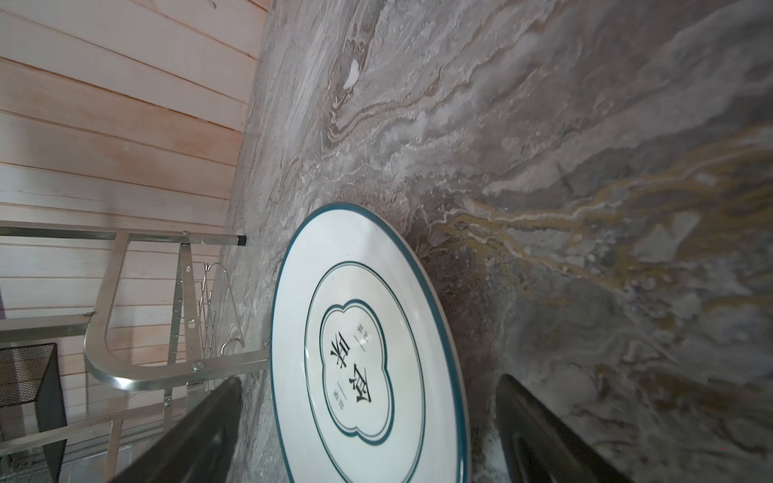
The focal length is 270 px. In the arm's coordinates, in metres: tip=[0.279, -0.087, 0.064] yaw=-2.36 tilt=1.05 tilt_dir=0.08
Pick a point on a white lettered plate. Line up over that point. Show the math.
White lettered plate: at (371, 406)
Going straight down, the gripper lands at: (364, 390)
Gap right in the picture ≈ -0.056 m (measured parallel to the ground, though from here the point appears right of the landing spot)
Gap up in the picture ≈ -0.037 m
Picture right, in the arm's axes = (cos(yaw), sin(yaw)) = (cos(-2.36), sin(-2.36)) = (-0.710, -0.704)
Picture up, in the arm's axes = (-sin(yaw), cos(yaw)) = (0.704, -0.710)
Move = gap right · picture right + gap up · picture up = -0.056 · (-0.710, -0.704) + (-0.037) · (0.704, -0.710) = (0.014, 0.066) m
Target = tip + move = (0.279, -0.087) + (0.014, 0.066) = (0.293, -0.021) m
Length of the move = √(0.014² + 0.066²) = 0.067 m
Already lined up (within 0.02 m)? 0.067 ≥ 0.02, so no
